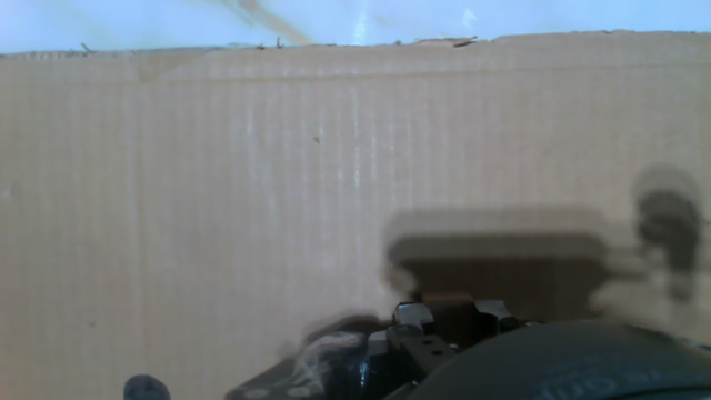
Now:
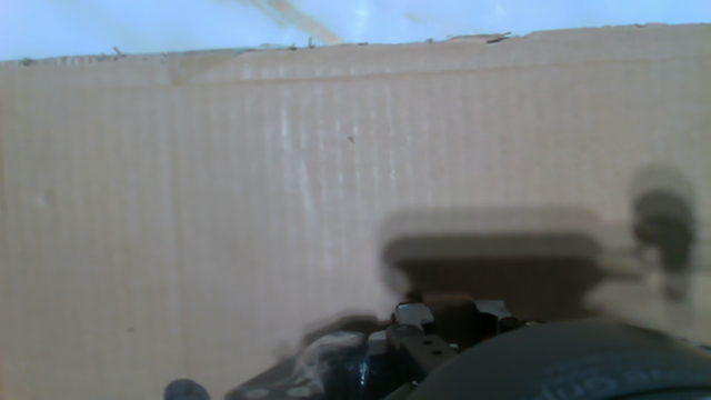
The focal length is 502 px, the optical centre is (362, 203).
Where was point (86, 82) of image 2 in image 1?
[54, 78]
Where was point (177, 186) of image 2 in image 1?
[142, 182]
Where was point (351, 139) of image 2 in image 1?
[316, 140]
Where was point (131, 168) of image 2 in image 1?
[97, 164]
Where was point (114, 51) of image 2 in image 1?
[83, 47]
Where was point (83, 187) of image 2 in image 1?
[49, 181]
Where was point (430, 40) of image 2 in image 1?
[398, 43]
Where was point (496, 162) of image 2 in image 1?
[460, 166]
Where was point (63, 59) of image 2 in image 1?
[32, 54]
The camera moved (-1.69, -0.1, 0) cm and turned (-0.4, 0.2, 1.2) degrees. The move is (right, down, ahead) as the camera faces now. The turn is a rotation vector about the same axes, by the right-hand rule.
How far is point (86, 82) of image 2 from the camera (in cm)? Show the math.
Match in image 1: (54, 78)
Lens distortion: small
Without the rotation = (54, 78) rotated by (0.4, -0.2, -1.2) degrees = (48, 81)
Parallax in x = 48 - 86 = -38 px
Pixels from centre = 48 - 362 = -314 px
Depth = (focal length * move right - pixels from centre * move ahead) / parallax = (502 * (-1.69) - (-314) * 0) / (-38) = (-848.38 - 0) / (-38) = -848.38 / (-38) = 22.3 cm
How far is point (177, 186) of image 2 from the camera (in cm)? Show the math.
Match in image 1: (142, 182)
Lens distortion: small
Without the rotation = (142, 182) rotated by (0.4, -0.2, -1.2) degrees = (139, 183)
Parallax in x = 139 - 177 = -38 px
Pixels from centre = 139 - 362 = -223 px
Depth = (focal length * move right - pixels from centre * move ahead) / parallax = (502 * (-1.69) - (-223) * 0) / (-38) = (-848.38 - 0) / (-38) = -848.38 / (-38) = 22.3 cm
